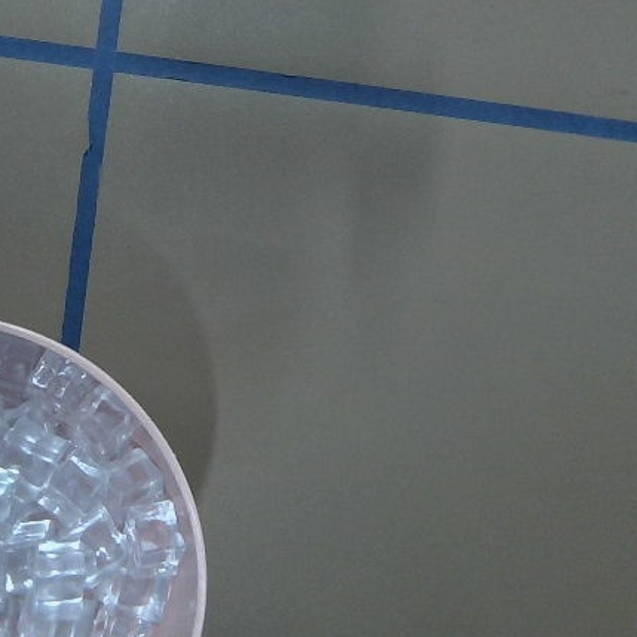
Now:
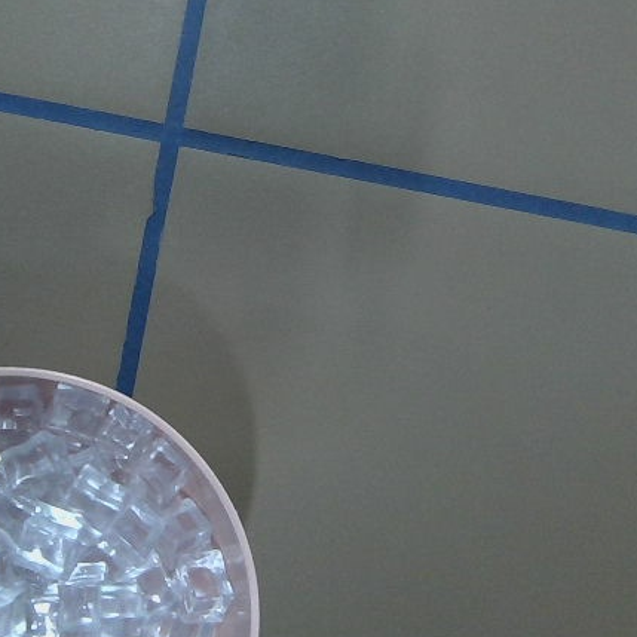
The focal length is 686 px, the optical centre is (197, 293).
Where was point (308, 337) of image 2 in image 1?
[265, 273]
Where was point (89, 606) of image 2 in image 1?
[29, 566]
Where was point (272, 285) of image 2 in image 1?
[223, 219]
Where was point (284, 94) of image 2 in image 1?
[225, 8]
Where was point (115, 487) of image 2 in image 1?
[53, 440]
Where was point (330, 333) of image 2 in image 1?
[288, 267]
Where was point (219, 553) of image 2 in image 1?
[170, 503]
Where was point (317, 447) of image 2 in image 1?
[280, 390]
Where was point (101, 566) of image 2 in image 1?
[45, 524]
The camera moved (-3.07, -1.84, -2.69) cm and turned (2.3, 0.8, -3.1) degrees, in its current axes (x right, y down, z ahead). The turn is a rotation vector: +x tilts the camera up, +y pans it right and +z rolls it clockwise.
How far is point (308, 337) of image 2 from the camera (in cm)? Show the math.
Same point in image 1: (265, 273)
Lens distortion: small
Corrected for the turn = (265, 273) rotated by (-2.3, -0.8, 3.1) degrees = (256, 304)
Disparity in x = 256 - 308 = -52 px
Pixels from centre = 256 - 197 = 59 px
Depth = (focal length × move right - pixels from centre × move ahead) / disparity = (686 × (-3.07) - 59 × (-2.69)) / (-52) = (-2106.02 - (-158.71)) / (-52) = -1947.31 / (-52) = 37.4 cm
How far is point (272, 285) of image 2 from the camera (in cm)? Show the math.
Same point in image 1: (223, 219)
Lens distortion: small
Corrected for the turn = (223, 219) rotated by (-2.3, -0.8, 3.1) degrees = (217, 248)
Disparity in x = 217 - 272 = -55 px
Pixels from centre = 217 - 197 = 20 px
Depth = (focal length × move right - pixels from centre × move ahead) / disparity = (686 × (-3.07) - 20 × (-2.69)) / (-55) = (-2106.02 - (-53.8)) / (-55) = -2052.22 / (-55) = 37.3 cm
